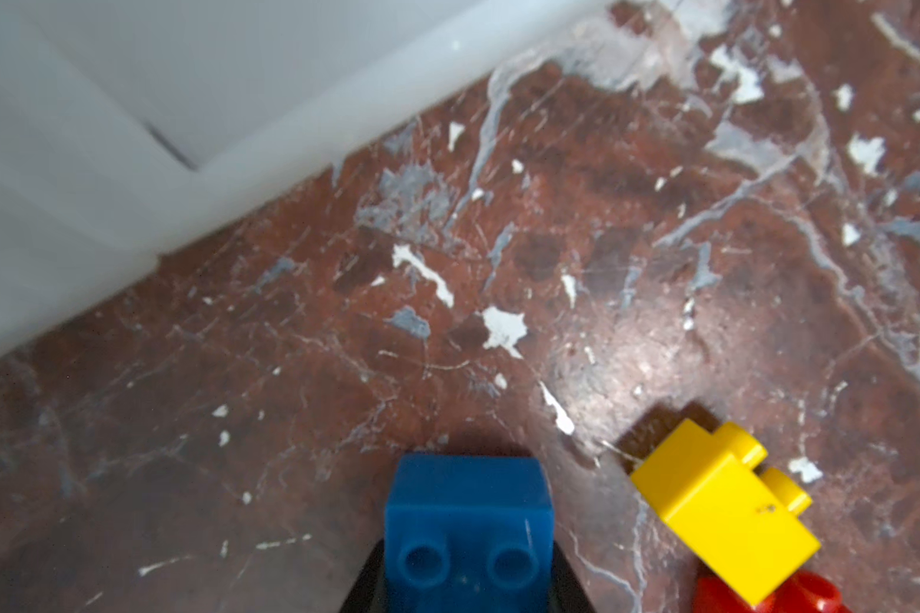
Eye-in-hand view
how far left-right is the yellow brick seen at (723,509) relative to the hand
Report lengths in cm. right: 5.2 cm
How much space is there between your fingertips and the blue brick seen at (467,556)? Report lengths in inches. 1.0 in
